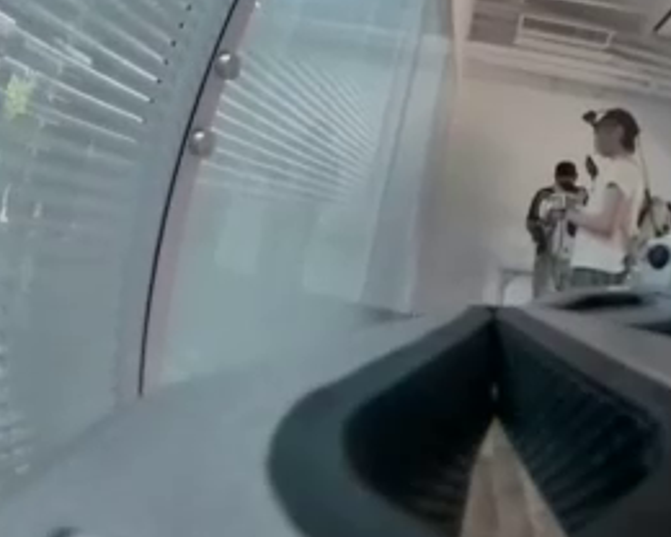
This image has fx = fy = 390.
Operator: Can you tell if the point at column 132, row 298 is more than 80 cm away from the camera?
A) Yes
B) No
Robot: B) No
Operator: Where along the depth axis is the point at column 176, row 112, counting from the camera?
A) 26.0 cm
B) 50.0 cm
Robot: B) 50.0 cm
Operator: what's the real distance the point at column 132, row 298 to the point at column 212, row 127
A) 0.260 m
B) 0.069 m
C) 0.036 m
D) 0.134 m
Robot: A) 0.260 m
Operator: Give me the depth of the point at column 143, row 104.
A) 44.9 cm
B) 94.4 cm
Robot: A) 44.9 cm
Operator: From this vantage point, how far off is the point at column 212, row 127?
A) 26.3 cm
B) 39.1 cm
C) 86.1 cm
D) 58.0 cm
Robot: D) 58.0 cm
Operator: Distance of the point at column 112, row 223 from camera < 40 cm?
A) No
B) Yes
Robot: A) No
